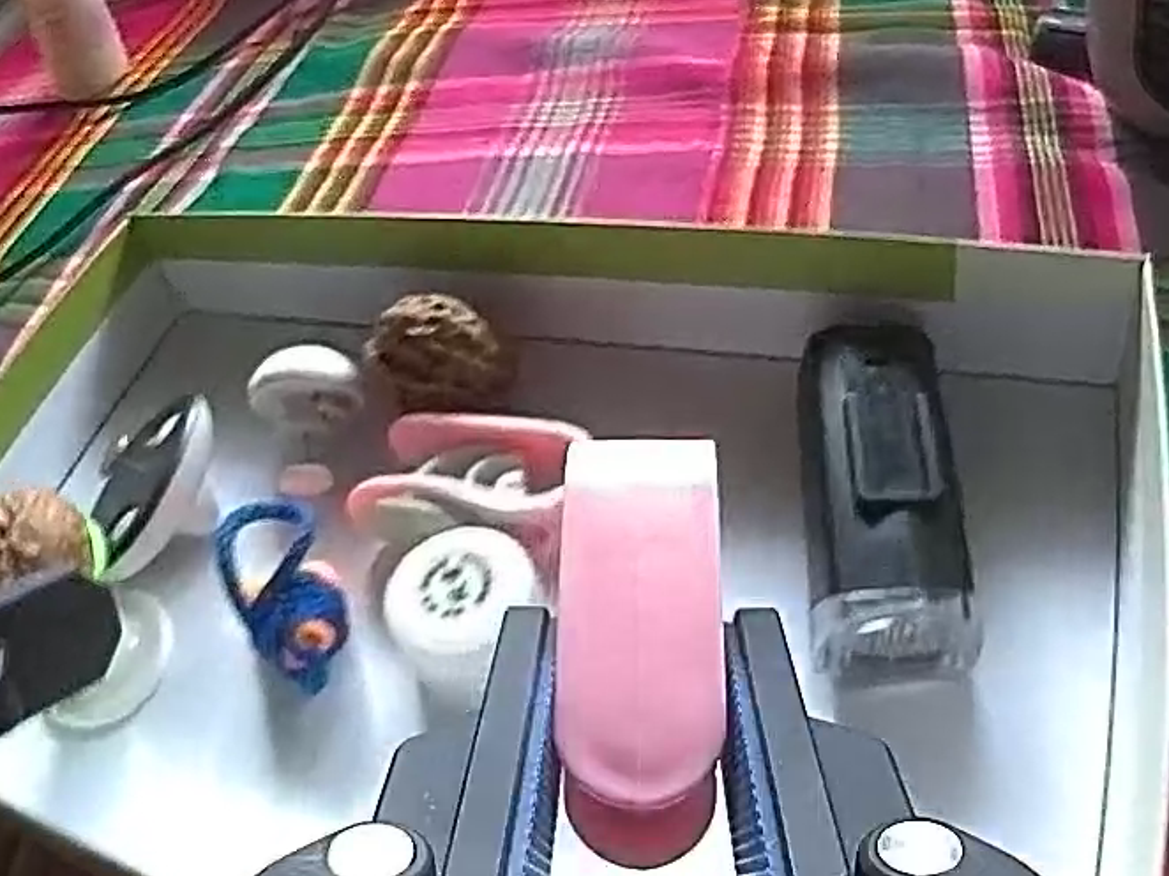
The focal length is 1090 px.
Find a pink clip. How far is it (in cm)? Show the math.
Location: (640, 615)
Opposite edges: (555, 653), (721, 653)
Apparent size = 721 - 555 = 166 px
Physical size ≈ 1.7 cm
Depth = focal length · physical size / apparent size = 1090 · 1.7 / 166 = 11.2 cm
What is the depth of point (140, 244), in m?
0.263
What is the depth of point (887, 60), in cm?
30.4
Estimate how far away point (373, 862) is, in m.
0.077
